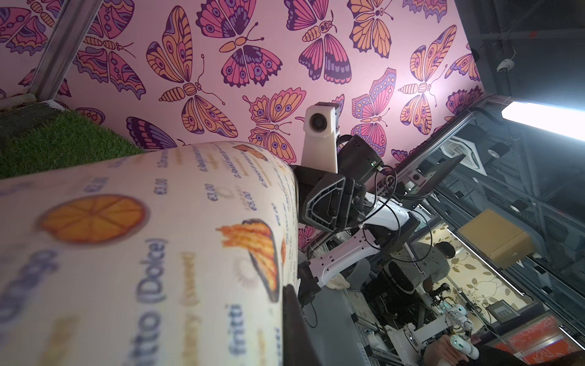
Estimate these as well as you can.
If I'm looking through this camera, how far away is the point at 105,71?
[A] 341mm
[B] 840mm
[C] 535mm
C

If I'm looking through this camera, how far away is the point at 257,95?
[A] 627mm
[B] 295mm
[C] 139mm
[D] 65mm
A

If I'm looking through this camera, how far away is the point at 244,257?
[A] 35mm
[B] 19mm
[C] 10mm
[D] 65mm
D

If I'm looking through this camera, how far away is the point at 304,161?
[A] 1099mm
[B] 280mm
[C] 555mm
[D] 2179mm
B

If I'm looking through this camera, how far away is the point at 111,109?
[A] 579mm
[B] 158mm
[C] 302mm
A

